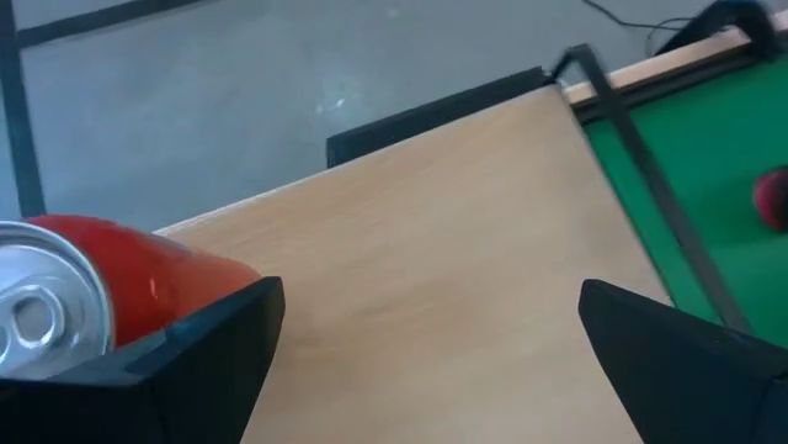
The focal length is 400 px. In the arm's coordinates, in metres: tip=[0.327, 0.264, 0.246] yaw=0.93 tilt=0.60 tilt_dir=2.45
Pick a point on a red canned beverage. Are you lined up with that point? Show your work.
Red canned beverage: at (102, 281)
Going straight down, the gripper lands at: (411, 311)
Offset right in the picture ≈ -0.080 m
Offset up in the picture ≈ 0.002 m
Picture right, in the arm's axes = (cos(yaw), sin(yaw)) = (cos(0.93), sin(0.93)) = (0.598, 0.802)
Picture up, in the arm's axes = (-sin(yaw), cos(yaw)) = (-0.802, 0.598)
Move = offset right × picture right + offset up × picture up = -0.080 × (0.598, 0.802) + 0.002 × (-0.802, 0.598) = (-0.049, -0.063) m
Goal = tip + move = (0.327, 0.264) + (-0.049, -0.063) = (0.278, 0.201) m
Length of the move = √((-0.049)² + (-0.063)²) = 0.080 m
Lined up (within 0.02 m)? 0.080 ≥ 0.02, so no
